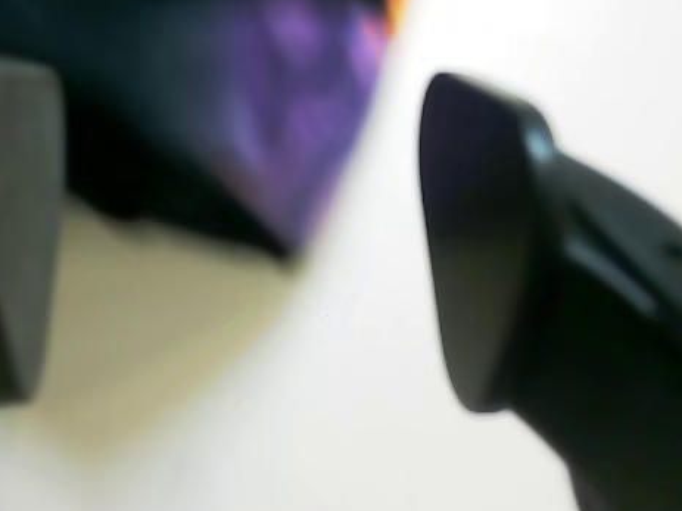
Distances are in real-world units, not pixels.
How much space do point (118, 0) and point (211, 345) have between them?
0.095m

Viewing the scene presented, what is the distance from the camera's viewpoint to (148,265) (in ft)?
0.663

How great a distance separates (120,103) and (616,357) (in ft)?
0.307

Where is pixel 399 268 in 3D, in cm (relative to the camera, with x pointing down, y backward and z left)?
(0.3, -21.6, -1.4)

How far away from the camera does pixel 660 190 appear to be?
23.3 centimetres

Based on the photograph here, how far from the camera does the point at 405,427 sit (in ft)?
0.694

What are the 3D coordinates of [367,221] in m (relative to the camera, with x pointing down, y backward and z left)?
(-0.009, -0.215, -0.006)

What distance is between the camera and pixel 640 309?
0.076 metres

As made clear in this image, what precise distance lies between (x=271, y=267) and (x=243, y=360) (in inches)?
0.96

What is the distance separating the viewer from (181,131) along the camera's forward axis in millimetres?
140

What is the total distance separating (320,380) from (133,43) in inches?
4.07

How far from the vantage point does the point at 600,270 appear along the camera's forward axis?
0.265ft

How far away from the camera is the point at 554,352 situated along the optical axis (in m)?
0.089

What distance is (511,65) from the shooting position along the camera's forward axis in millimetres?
228

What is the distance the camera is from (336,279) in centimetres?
21.2

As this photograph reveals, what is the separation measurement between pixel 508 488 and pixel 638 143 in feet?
0.326

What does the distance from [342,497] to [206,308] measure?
57 mm

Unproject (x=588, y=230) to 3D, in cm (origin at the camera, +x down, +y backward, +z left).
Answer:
(-0.3, -8.4, -2.4)
